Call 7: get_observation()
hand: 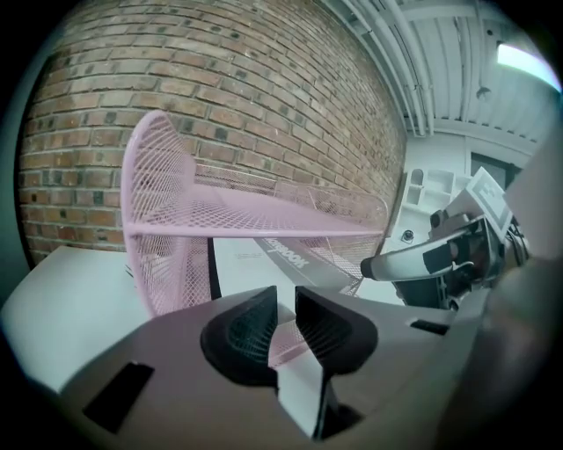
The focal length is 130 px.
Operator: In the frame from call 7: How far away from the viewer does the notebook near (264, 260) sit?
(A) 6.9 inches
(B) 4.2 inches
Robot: A
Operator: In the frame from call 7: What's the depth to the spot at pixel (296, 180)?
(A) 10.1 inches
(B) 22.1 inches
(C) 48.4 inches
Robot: B
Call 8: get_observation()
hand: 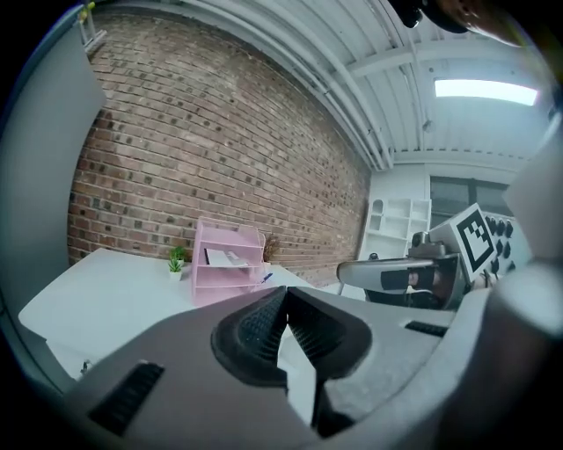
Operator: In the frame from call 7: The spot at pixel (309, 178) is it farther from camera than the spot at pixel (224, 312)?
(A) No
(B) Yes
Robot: B
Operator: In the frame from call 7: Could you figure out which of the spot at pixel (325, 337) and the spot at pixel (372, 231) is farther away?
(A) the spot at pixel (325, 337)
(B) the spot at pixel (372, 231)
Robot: B
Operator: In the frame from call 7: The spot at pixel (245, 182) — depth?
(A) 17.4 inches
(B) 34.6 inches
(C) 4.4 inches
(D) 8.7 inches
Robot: A
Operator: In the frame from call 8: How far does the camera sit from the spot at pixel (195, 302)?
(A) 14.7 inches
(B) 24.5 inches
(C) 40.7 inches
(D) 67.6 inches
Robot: A
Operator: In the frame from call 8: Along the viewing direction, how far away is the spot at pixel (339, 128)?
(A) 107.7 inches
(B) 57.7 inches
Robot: B
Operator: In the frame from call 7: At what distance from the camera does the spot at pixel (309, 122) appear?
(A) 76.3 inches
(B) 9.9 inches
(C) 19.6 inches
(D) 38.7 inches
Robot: C
